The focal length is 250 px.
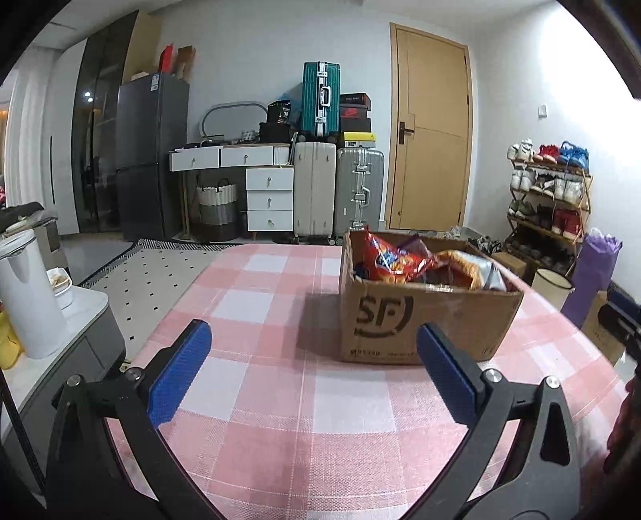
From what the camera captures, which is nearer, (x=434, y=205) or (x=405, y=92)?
(x=405, y=92)

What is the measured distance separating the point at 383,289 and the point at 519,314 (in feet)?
1.092

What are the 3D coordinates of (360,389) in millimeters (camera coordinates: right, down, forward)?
(48, 144, 223)

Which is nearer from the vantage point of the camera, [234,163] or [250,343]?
[250,343]

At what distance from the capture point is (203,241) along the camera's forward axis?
1.861 m

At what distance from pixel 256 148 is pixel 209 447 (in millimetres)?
1781

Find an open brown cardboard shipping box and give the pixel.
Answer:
[425, 320]

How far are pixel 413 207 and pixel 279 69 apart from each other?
1.901 meters

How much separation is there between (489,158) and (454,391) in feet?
9.012

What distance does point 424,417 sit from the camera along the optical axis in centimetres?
18.1

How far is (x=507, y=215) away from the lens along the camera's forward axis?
56.23 inches

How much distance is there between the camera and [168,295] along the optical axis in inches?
44.04

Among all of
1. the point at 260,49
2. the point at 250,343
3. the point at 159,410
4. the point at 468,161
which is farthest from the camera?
the point at 468,161

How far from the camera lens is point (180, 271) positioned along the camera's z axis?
137.5 centimetres

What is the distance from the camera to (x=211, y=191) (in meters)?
1.710

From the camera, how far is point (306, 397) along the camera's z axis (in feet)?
0.698

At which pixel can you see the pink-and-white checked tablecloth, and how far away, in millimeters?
(261, 304), 365 millimeters

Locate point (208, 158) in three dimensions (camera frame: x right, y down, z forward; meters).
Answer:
(-0.773, -0.677, 1.606)

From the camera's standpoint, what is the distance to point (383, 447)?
0.156m
